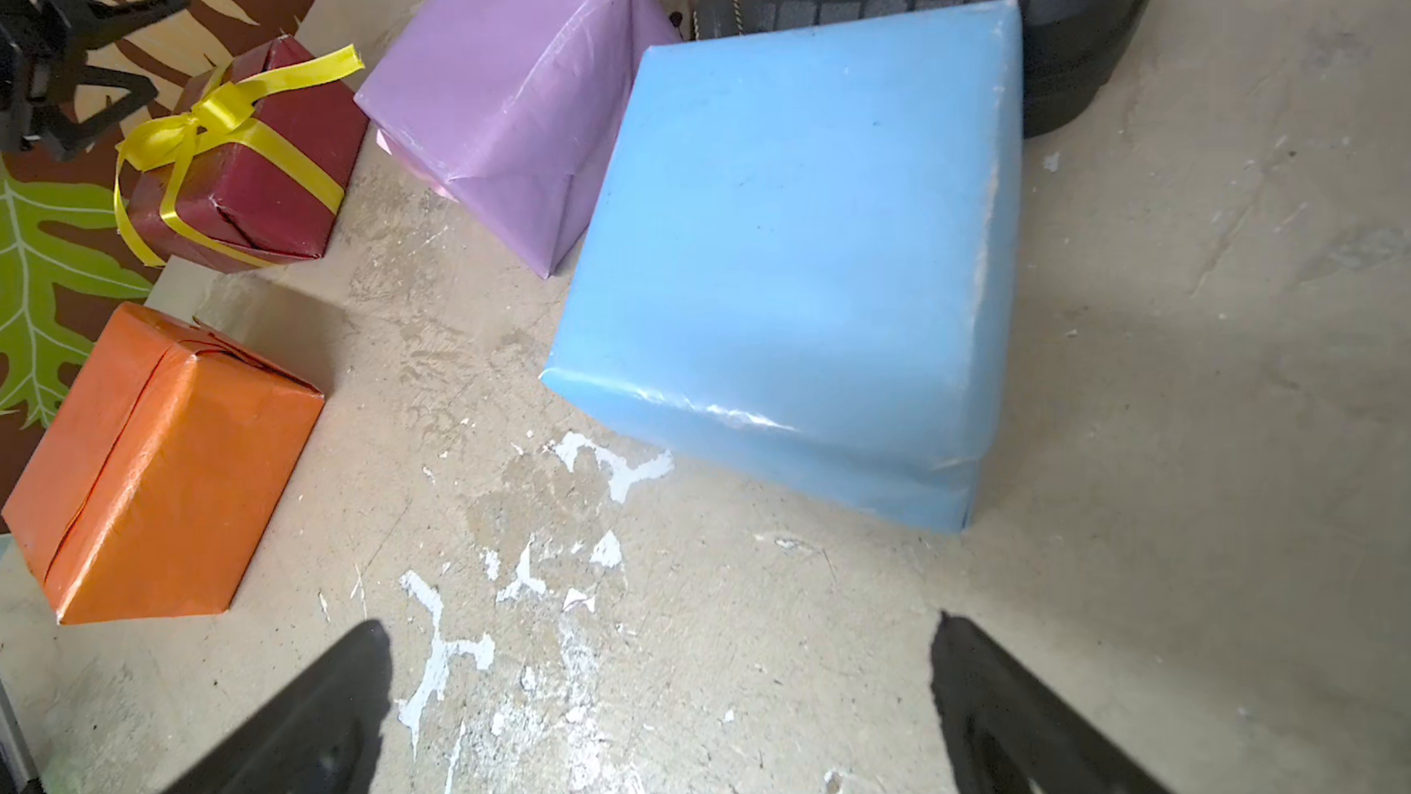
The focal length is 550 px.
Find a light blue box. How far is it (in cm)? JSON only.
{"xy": [784, 331], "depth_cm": 15.3}
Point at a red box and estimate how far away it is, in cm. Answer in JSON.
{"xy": [247, 205], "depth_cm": 36.3}
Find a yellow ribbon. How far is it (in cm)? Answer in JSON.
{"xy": [165, 141], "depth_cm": 39.4}
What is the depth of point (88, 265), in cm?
53.4
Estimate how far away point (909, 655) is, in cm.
18.1
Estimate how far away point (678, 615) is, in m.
0.218
